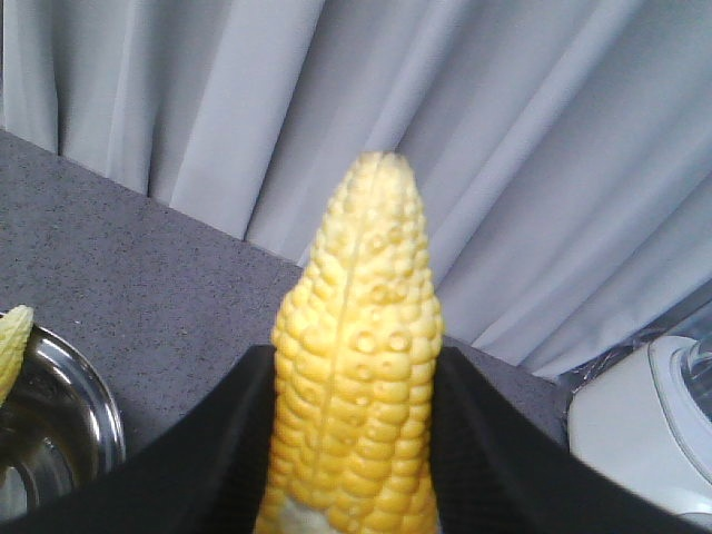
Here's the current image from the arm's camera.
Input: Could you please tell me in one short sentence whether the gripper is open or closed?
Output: The gripper is closed around a yellow object.
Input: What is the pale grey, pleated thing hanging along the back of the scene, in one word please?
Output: Curtain
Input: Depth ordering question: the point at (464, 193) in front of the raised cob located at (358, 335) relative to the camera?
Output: no
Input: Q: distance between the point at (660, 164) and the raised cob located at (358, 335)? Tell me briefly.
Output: Looks like 51.5 cm.
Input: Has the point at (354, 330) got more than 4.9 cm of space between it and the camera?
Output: yes
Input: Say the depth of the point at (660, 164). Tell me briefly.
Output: 52.3 cm from the camera.
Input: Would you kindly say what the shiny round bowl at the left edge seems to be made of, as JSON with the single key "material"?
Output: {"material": "metal"}
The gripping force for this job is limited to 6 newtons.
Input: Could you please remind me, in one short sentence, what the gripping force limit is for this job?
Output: The gripping force limit is 6 newtons.
